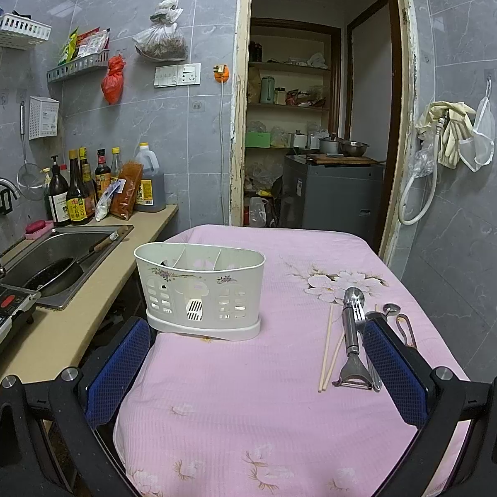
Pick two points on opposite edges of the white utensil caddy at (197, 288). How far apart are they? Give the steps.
Physical size ≈ 13.7 cm
Opposite edges: (194, 335), (200, 244)
Apparent size = √((200 − 194)² + (335 − 244)²) = 91 px
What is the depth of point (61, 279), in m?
0.461
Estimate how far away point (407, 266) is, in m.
1.100
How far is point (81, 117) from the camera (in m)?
0.755
